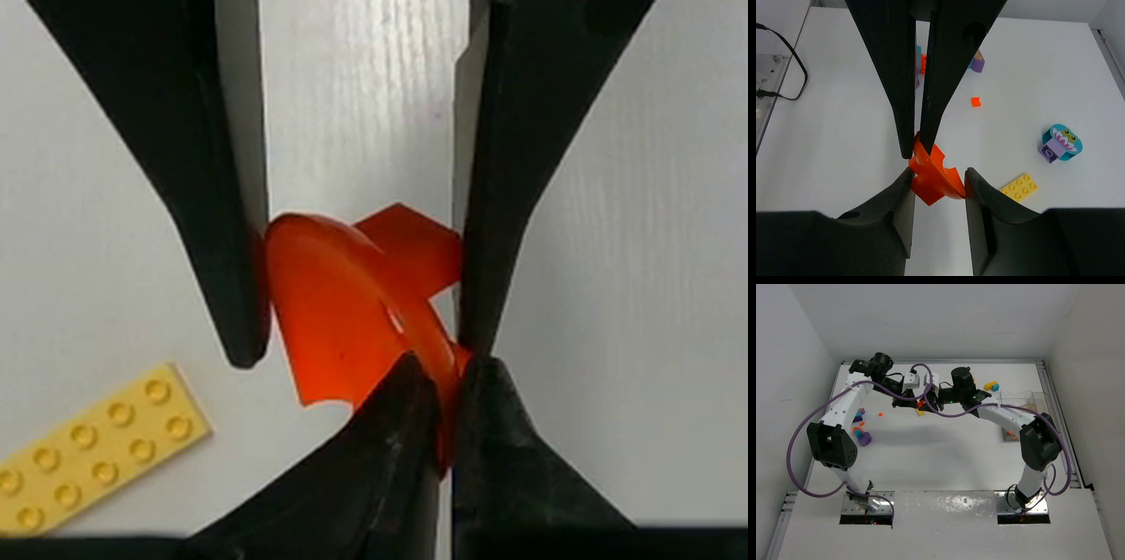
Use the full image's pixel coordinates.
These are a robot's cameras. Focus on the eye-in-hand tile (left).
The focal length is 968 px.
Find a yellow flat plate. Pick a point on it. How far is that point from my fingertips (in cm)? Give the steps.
Where the fingertips would meet: at (450, 380), depth ≈ 14.9 cm
Yellow flat plate: at (87, 448), depth ≈ 36.4 cm
Ahead = object depth − fingertip depth = 36.4 − 14.9 = 21.5 cm
Right of the fingertips ≈ -14.6 cm
Down from the fingertips ≈ 5.0 cm
Total distance = √(ahead² + right² + down²) = √(21.5² + (-14.6)² + 5.0²) = 26.5 cm
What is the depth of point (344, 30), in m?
0.392
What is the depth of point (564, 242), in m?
0.384
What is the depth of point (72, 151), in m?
0.383
